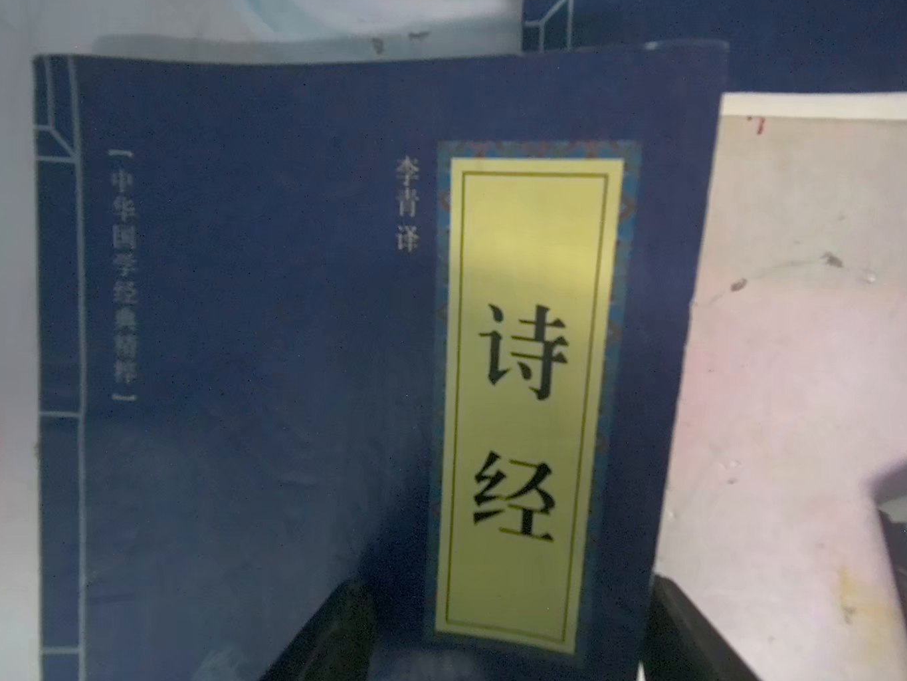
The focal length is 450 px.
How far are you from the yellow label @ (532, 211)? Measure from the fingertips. 72 mm
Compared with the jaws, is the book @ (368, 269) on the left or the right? left
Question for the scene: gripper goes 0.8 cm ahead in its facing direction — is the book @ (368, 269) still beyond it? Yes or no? yes
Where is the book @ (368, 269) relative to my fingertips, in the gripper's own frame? left by 26 mm / up by 59 mm / forward by 19 mm
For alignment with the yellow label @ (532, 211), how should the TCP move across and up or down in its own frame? right by 5 mm / up by 70 mm
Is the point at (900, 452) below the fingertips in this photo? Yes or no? no
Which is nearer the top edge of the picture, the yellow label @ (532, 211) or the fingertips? the yellow label @ (532, 211)
